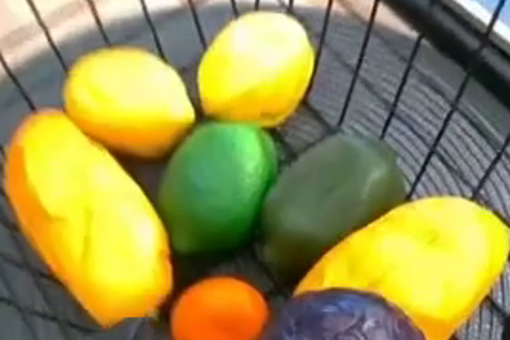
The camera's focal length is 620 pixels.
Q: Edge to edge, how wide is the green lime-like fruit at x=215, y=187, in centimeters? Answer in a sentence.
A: From the image, the width of the green lime-like fruit at x=215, y=187 is estimated at 4.9 centimeters.
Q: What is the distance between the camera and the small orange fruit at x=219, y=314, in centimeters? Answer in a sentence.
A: The distance between the lens and the small orange fruit at x=219, y=314 is 25.9 centimeters.
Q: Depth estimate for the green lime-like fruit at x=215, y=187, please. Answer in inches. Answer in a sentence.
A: The green lime-like fruit at x=215, y=187 has a depth from the camera of 10.8 inches.
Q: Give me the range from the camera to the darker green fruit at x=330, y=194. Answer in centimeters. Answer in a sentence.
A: Along the camera's viewing axis, the darker green fruit at x=330, y=194 is 26.8 centimeters out.
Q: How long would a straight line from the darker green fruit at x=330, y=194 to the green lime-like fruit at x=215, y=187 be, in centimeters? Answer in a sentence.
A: The darker green fruit at x=330, y=194 and the green lime-like fruit at x=215, y=187 are 5.1 centimeters apart.
